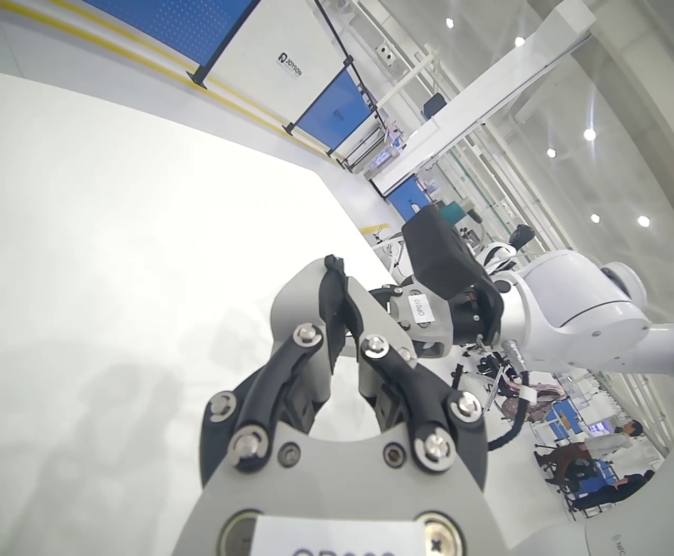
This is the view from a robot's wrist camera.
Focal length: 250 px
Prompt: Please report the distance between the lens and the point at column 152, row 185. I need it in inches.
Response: 10.5 in.

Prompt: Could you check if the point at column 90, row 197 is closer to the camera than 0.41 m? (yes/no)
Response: Yes.

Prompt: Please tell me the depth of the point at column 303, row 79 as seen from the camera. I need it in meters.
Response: 2.659 m.

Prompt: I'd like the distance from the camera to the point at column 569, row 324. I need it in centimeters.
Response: 19.7 cm.

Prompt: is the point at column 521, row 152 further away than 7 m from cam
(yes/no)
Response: No.

